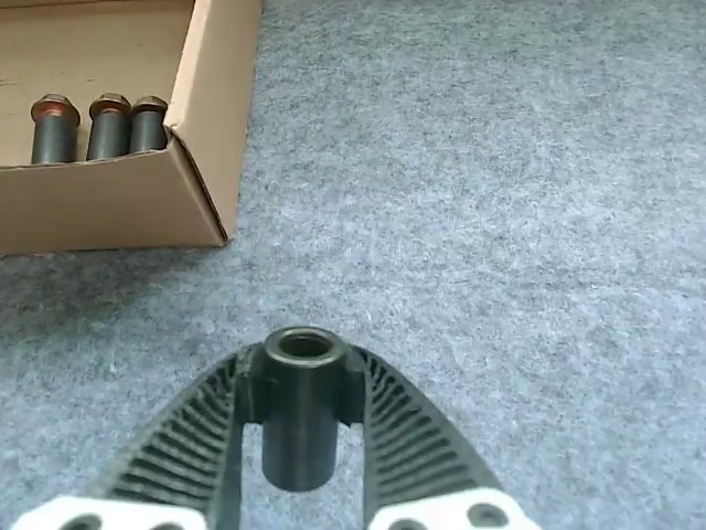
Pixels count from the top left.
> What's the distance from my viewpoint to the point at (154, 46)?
Approx. 291 mm
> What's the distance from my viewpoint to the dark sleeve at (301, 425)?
Approx. 110 mm
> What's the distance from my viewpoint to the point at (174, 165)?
Approx. 164 mm
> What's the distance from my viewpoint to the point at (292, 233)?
Approx. 214 mm
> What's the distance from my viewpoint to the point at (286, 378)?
Approx. 107 mm
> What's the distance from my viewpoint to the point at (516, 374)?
Approx. 177 mm
